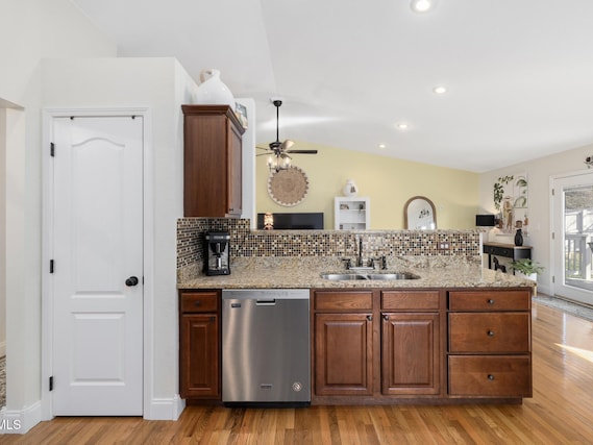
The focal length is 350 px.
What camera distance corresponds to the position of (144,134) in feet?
7.52

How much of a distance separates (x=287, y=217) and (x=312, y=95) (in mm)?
3179

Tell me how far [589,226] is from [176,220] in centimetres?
572

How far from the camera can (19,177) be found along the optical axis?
2.17 metres

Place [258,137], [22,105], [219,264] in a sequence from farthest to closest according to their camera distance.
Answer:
[258,137] > [219,264] > [22,105]

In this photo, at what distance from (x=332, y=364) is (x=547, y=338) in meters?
2.79

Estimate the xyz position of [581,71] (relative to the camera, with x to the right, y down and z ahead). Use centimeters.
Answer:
(243, -129, 299)

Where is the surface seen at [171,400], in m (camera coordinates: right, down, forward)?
(-0.81, 1.16, 2.29)

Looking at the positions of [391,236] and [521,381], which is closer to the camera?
[521,381]

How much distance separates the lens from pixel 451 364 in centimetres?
235

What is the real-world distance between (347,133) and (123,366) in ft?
16.8

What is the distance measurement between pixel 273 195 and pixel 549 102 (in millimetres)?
4930

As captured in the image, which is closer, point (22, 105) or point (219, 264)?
point (22, 105)

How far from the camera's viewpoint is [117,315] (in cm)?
230

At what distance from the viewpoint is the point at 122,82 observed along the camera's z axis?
2.31 metres

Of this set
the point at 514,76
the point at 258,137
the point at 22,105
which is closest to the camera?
the point at 22,105

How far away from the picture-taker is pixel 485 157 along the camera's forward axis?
639 centimetres

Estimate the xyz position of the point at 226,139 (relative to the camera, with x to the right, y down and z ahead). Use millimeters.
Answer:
(-477, -570, 2404)

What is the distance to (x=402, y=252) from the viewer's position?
2.97 meters

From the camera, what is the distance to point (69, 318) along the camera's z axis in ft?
7.51

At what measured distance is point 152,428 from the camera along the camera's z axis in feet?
7.17

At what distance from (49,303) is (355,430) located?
209 cm

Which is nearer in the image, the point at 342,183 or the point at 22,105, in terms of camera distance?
the point at 22,105
